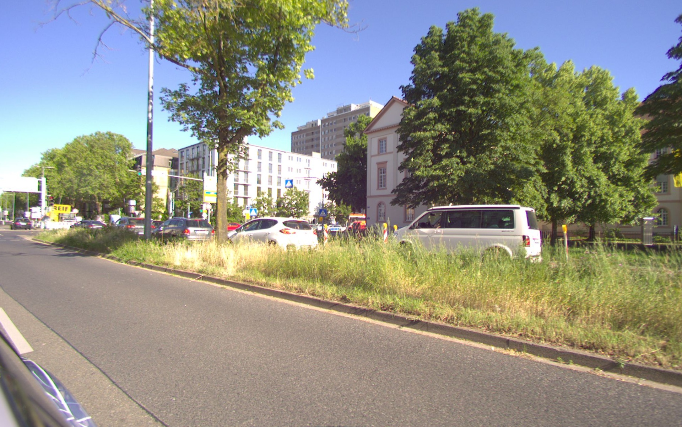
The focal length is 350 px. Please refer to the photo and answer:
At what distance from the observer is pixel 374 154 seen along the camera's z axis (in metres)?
43.1

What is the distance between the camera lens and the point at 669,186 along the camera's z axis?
4176 centimetres

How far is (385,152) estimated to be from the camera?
137 feet

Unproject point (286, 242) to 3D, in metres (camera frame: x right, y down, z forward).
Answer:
(-1.30, 0.78, 9.28)

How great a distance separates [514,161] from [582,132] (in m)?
15.3

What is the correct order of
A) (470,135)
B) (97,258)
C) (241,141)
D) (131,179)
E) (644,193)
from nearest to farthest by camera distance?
(241,141)
(97,258)
(470,135)
(644,193)
(131,179)

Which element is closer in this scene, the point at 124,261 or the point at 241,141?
the point at 241,141

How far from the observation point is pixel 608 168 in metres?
35.7

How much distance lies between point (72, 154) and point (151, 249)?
8237 cm

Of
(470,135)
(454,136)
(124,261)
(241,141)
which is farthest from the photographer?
(470,135)

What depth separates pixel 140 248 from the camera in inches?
492

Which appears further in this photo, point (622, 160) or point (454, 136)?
point (622, 160)

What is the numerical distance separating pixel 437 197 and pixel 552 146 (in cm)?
2188

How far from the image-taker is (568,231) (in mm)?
11600

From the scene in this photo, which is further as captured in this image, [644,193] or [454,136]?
[644,193]

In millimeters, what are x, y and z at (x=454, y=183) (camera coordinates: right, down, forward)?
(7285, -1729, 21697)

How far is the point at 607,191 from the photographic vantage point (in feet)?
108

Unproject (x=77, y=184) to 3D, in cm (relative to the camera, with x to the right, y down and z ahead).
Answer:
(-5505, -576, 7573)

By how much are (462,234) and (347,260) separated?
5.79 meters

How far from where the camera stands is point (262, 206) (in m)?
75.8

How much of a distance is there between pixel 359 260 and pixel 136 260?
28.0 feet

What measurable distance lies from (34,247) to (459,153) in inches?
1023

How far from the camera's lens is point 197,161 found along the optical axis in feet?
259
